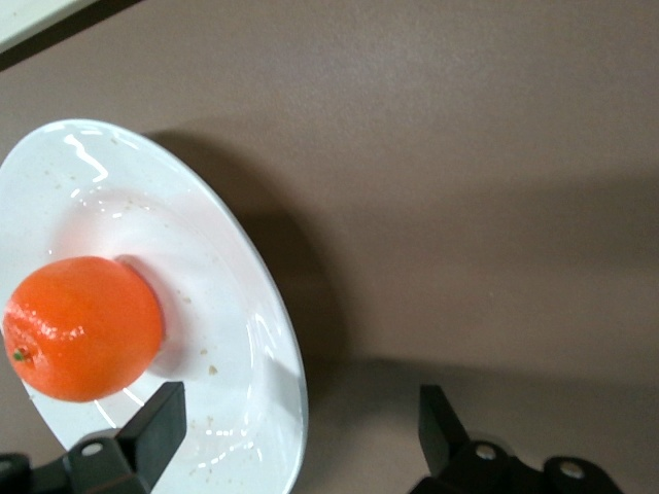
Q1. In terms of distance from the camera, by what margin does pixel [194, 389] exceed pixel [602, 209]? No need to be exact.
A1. 105 mm

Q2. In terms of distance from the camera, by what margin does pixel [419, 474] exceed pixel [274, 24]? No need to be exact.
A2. 25 mm

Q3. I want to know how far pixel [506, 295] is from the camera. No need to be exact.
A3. 148 mm

